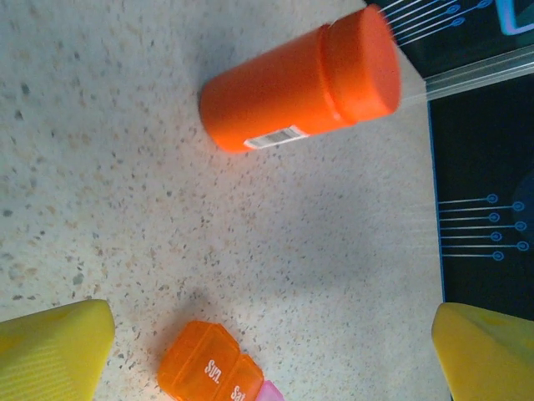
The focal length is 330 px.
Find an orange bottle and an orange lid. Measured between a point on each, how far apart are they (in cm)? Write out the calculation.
Orange bottle: pixel (332, 78), depth ≈ 14.7 cm
Orange lid: pixel (360, 52), depth ≈ 13.7 cm
Offset in the image plane ≈ 1.3 cm
Depth offset = 14.7 - 13.7 = 1.0 cm
Straight-line distance = √(offset in the image plane² + depth offset²) = √(1.3² + 1.0²) = 1.6 cm
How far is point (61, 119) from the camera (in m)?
0.14
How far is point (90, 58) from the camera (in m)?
0.16
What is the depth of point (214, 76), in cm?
21.9
